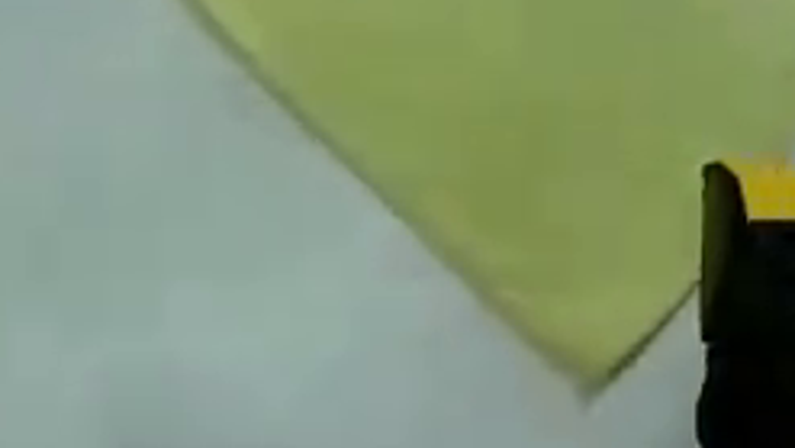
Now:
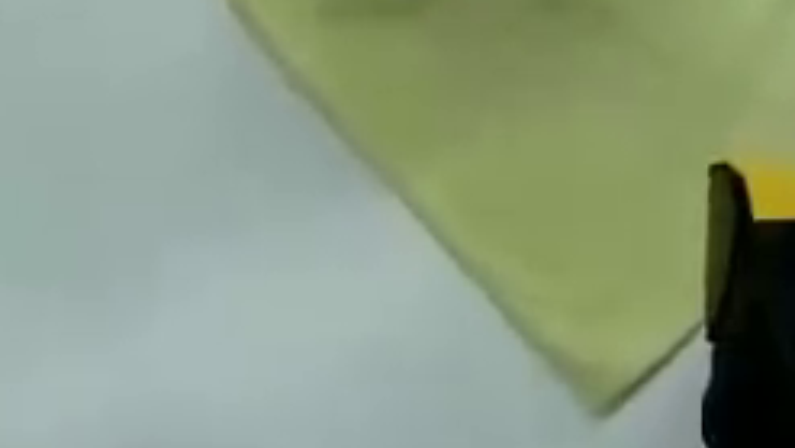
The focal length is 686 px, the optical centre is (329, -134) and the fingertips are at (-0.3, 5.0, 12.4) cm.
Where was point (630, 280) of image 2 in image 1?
[611, 254]
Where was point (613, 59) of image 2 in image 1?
[576, 23]
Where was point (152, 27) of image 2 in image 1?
[106, 21]
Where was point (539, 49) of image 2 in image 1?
[500, 17]
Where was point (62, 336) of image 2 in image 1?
[41, 342]
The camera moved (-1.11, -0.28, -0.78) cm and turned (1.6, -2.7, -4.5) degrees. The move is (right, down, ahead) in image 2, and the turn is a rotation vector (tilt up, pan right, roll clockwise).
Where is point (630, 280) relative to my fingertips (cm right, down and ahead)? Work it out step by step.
Same point in image 1: (611, 254)
Lens distortion: too large to triangulate
Depth ≈ 17.8 cm
Right of the camera ≈ 9.8 cm
Down from the camera ≈ 13.5 cm
Offset = (right, down, depth) − fingertips = (9.8, 13.5, 17.8) − (-0.3, 5.0, 12.4) = (10.1, 8.5, 5.4) cm
Between the fingers? no
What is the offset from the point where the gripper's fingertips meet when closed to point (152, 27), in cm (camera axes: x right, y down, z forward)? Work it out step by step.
Same point in image 1: (106, 21)
Lens distortion: too large to triangulate
Depth ≈ 27.6 cm
Right of the camera ≈ -7.4 cm
Down from the camera ≈ 6.8 cm
Offset = (right, down, depth) − fingertips = (-7.4, 6.8, 27.6) − (-0.3, 5.0, 12.4) = (-7.1, 1.8, 15.2) cm
Between the fingers? no
